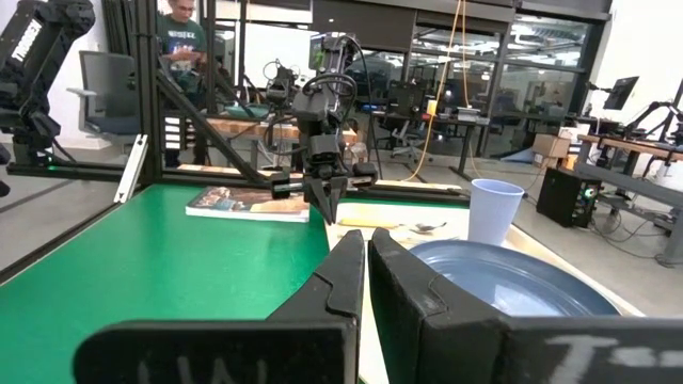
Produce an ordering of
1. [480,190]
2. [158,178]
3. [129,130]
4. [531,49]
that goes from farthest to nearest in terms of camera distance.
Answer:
[531,49]
[129,130]
[158,178]
[480,190]

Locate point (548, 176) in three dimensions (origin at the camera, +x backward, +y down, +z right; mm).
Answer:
(-3375, -120, 2045)

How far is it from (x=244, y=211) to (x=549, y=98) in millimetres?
5361

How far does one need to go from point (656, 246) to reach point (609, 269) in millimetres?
891

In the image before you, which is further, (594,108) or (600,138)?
(594,108)

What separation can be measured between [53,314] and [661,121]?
4366mm

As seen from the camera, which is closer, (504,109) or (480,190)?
(480,190)

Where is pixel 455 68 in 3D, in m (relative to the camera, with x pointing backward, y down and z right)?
(-4.350, -1.512, 1.457)

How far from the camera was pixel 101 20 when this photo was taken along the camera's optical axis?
11.147 feet

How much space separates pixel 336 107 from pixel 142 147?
406mm

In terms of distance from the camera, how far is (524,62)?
182.12 inches

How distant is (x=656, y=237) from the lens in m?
3.03

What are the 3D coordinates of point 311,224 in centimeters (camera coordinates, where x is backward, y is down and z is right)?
(-60.9, 6.3, -5.0)

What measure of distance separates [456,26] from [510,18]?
31.30 inches

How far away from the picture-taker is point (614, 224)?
10.698ft

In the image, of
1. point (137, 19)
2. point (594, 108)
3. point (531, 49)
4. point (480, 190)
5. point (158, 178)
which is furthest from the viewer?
point (531, 49)

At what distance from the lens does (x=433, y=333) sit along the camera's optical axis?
0.06 meters

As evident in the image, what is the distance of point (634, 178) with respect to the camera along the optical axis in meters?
2.96

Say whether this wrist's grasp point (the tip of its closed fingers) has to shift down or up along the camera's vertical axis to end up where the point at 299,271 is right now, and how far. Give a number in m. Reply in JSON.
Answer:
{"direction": "down", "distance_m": 0.091}

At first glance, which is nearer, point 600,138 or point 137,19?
point 137,19

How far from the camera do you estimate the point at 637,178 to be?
9.950 feet

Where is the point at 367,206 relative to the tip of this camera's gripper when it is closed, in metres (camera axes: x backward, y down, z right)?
(-0.595, 0.017, 0.046)

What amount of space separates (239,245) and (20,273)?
25.0 centimetres

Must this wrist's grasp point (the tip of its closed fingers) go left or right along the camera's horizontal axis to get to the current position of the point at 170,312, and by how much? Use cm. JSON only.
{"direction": "left", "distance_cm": 18.9}

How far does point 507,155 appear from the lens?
16.570 feet

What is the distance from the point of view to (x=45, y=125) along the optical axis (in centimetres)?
70.3

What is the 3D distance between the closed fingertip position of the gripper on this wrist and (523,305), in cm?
40.4
